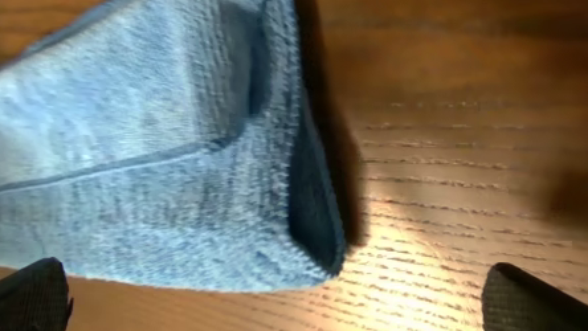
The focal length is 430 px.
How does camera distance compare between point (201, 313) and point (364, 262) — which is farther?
point (201, 313)

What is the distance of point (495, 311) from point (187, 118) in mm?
104

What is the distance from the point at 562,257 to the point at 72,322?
0.818 ft

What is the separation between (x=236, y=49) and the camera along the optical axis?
0.417 ft

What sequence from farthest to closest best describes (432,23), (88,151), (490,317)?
(88,151), (432,23), (490,317)

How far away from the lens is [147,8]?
0.135 meters

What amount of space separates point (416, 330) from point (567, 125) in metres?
0.075

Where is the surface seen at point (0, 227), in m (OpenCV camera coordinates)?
(-0.171, 0.036, 0.243)

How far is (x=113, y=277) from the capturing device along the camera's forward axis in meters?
0.190

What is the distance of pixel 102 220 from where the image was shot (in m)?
0.188

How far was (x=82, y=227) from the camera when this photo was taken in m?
0.197

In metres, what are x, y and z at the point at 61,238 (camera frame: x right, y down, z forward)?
(-0.116, 0.037, 0.210)

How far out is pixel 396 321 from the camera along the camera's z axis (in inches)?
5.62

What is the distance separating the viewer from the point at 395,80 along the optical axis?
12.4 cm

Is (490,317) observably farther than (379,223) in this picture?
No

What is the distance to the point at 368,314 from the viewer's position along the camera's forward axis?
14.7 centimetres

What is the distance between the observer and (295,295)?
16.1 centimetres

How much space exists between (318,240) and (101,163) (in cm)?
10.5

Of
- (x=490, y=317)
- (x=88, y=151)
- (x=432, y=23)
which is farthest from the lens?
(x=88, y=151)

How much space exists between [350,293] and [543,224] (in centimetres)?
6.3

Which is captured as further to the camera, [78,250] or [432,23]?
[78,250]

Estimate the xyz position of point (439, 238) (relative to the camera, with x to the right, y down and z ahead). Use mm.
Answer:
(42, 21, 129)
